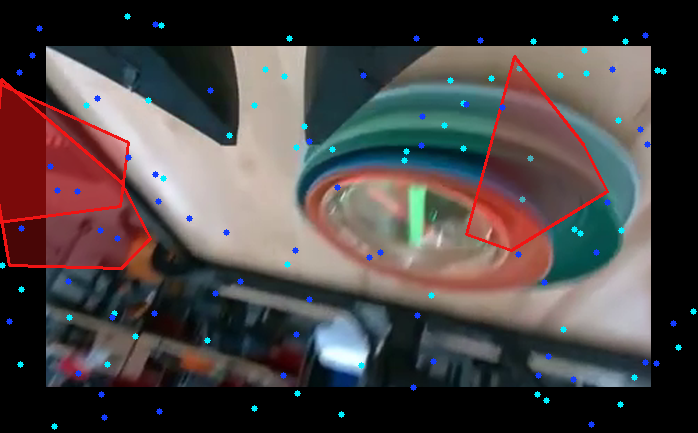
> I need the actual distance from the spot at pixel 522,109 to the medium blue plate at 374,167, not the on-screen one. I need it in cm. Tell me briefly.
Around 9.7 centimetres, point to point.
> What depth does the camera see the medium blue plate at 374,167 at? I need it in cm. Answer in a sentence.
It's about 30.2 centimetres away.
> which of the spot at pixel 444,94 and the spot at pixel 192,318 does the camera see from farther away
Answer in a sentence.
The spot at pixel 192,318 sits farther back.
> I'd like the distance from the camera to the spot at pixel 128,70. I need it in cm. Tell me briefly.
Estimated at 6.5 centimetres.
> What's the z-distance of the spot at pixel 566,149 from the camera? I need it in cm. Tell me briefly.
About 28.5 centimetres from the camera.
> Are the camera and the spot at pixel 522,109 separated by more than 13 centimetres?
Yes
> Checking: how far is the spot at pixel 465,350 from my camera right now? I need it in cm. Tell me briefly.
Roughly 78.2 centimetres from the viewpoint.
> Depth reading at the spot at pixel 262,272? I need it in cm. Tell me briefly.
Maybe 74.7 centimetres.
